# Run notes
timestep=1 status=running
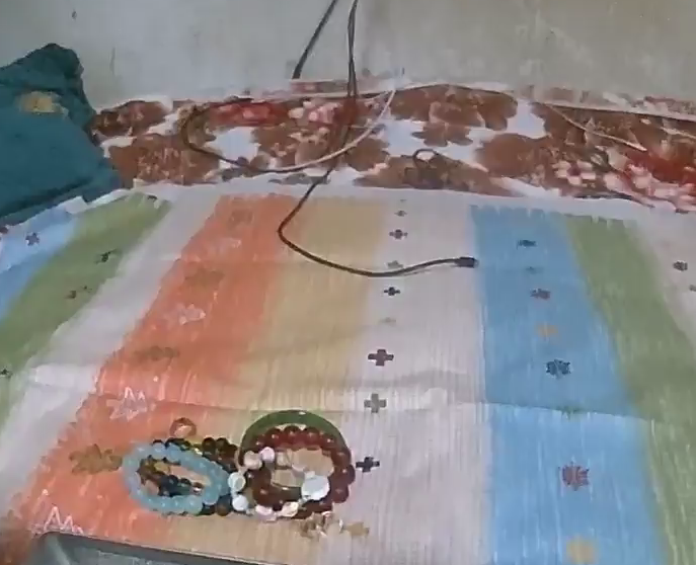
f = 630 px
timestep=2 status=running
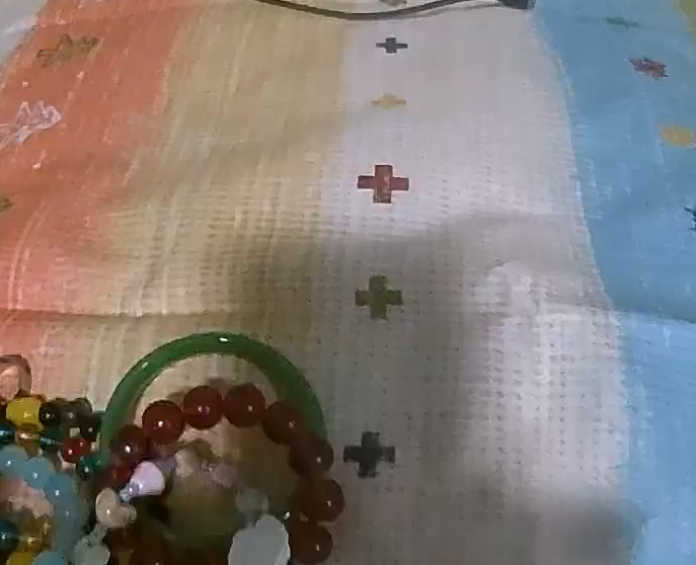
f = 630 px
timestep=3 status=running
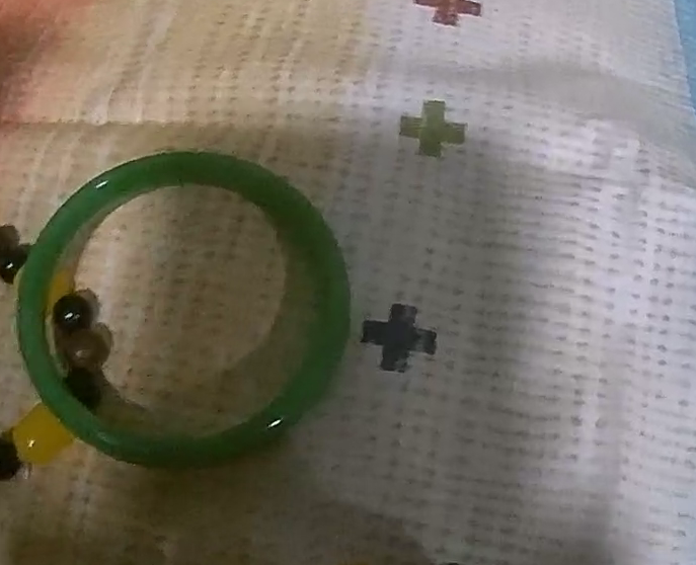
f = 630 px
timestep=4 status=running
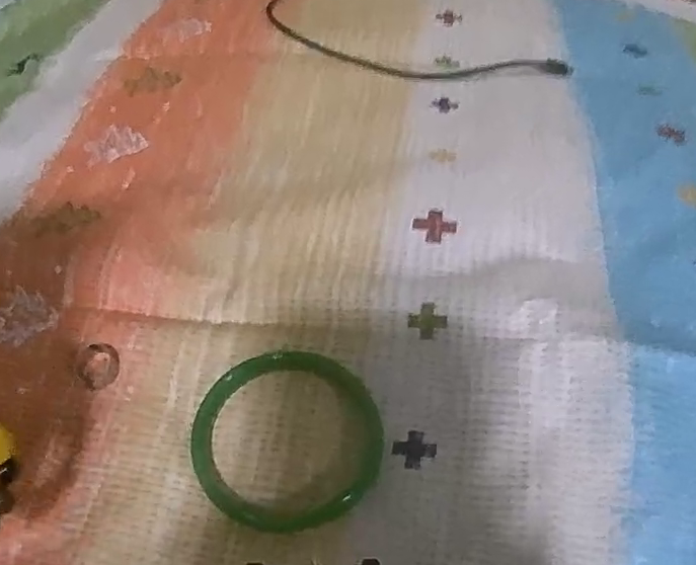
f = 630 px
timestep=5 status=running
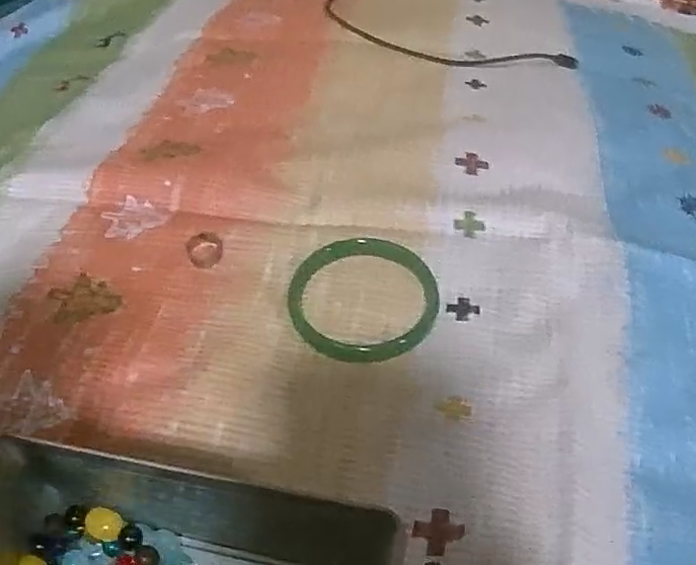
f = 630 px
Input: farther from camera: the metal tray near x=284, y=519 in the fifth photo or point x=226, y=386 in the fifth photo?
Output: point x=226, y=386 in the fifth photo
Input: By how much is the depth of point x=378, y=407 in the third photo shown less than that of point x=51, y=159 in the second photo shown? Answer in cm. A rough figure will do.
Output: 15 cm
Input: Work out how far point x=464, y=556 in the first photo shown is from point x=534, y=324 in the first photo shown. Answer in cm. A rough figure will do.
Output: 26 cm
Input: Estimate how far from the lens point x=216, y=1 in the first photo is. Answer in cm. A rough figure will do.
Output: 107 cm
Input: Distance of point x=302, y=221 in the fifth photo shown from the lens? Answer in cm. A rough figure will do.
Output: 34 cm
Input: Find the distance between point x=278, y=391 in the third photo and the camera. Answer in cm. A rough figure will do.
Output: 13 cm
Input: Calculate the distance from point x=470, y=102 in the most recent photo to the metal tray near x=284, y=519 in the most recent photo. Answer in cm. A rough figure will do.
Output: 33 cm
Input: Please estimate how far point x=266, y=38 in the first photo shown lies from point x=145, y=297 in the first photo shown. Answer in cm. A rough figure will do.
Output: 68 cm
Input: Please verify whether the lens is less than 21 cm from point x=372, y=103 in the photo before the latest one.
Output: no
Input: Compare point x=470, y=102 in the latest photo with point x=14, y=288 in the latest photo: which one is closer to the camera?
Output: point x=14, y=288 in the latest photo
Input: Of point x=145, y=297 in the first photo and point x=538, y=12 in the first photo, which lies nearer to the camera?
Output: point x=145, y=297 in the first photo
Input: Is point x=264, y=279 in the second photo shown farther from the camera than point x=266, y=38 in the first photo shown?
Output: no
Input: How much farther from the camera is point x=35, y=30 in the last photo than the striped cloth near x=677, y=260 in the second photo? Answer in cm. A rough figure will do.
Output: 35 cm
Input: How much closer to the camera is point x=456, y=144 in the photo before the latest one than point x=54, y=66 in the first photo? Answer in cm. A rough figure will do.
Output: 79 cm
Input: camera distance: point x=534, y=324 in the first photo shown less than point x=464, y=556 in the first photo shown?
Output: no
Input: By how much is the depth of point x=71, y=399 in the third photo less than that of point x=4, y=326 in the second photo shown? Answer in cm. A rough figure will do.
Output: 10 cm
